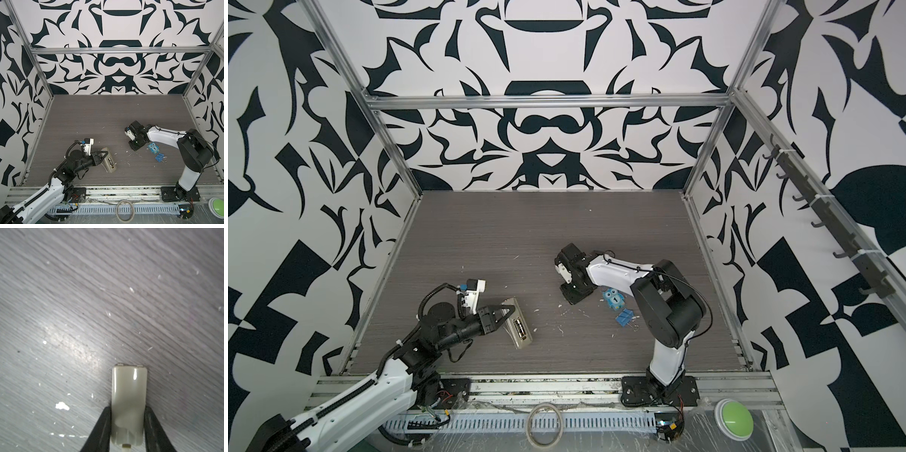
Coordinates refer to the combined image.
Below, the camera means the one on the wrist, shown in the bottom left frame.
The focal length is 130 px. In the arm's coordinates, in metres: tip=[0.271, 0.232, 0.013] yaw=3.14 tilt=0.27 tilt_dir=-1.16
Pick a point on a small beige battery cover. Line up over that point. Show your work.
Small beige battery cover: pixel (129, 389)
Spot straight below the gripper: (126, 413)
Offset right in the image ~ 0.002 m
Offset up in the image ~ 0.021 m
Image right, in the arm's axes = (cos(yaw), sin(yaw)) = (cos(3.14), sin(3.14)) = (-1.000, 0.002)
Image up, in the arm's axes = (-sin(yaw), cos(yaw)) = (-0.002, -1.000)
Move = offset right * image right + offset up * image up = 0.002 * (-1.000, 0.002) + 0.021 * (-0.002, -1.000) = (-0.002, -0.021) m
New position = tip + move = (0.271, 0.232) + (-0.002, -0.021) = (0.269, 0.211) m
Length of the move = sqrt((-0.002)**2 + (-0.021)**2) = 0.021 m
Lined up already (within 0.02 m)? 0.021 >= 0.02, so no
